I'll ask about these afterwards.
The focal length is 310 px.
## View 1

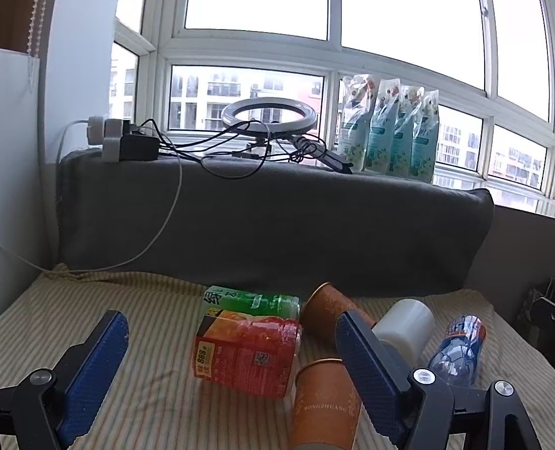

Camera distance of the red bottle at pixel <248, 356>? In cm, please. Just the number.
25.6
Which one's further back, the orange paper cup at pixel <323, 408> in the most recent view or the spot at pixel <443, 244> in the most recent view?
spot at pixel <443, 244> in the most recent view
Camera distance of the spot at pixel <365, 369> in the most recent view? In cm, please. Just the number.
8.9
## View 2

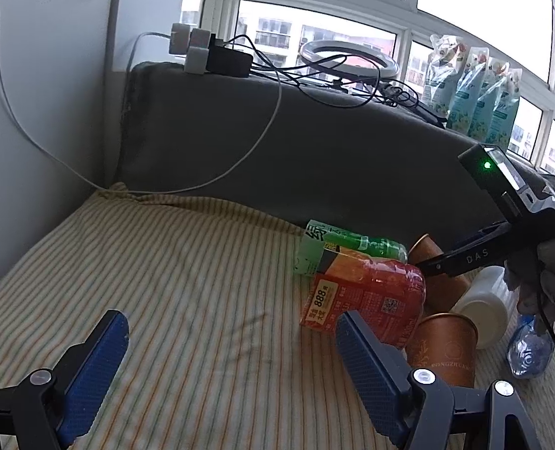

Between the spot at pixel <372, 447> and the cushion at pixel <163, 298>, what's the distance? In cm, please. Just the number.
21.9
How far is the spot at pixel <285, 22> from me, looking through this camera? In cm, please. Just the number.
101.1
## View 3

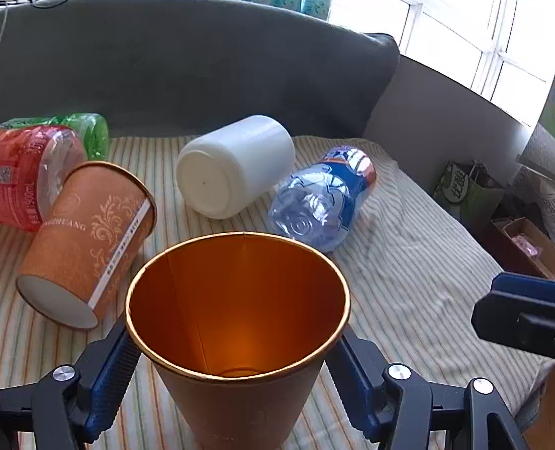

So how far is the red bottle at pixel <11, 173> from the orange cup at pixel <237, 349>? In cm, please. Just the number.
17.8
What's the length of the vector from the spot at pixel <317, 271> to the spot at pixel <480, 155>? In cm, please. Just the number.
82.9
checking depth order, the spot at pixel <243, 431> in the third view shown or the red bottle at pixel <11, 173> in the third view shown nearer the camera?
spot at pixel <243, 431> in the third view shown
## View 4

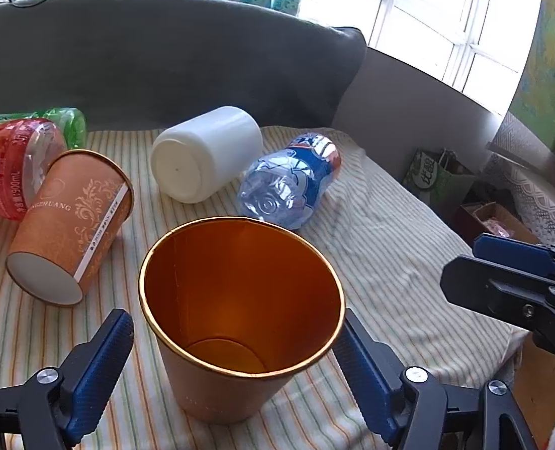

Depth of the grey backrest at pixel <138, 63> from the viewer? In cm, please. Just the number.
36.1
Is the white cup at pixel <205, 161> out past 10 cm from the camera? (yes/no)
yes
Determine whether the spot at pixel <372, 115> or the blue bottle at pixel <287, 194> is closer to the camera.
blue bottle at pixel <287, 194>
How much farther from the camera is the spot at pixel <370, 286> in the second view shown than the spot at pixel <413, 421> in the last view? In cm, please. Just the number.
17.3
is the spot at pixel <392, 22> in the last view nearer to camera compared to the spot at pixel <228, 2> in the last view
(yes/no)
no
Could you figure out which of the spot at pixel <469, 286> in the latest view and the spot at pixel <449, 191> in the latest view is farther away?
spot at pixel <449, 191> in the latest view
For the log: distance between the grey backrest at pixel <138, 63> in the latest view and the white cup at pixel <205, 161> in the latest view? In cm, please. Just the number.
25.6
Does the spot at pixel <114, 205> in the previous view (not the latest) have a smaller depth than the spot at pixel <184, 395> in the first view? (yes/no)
yes
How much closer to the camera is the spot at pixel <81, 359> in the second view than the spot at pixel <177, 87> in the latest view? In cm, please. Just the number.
33.8
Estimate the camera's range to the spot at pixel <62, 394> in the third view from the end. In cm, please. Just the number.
5.6
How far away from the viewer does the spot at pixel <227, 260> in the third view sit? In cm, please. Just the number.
12.5
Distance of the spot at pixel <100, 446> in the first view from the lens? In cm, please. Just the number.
18.2
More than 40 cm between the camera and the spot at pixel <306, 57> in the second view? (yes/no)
yes
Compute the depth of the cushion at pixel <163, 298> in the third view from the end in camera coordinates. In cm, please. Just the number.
26.4
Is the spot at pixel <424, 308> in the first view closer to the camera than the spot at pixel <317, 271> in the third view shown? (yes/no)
no
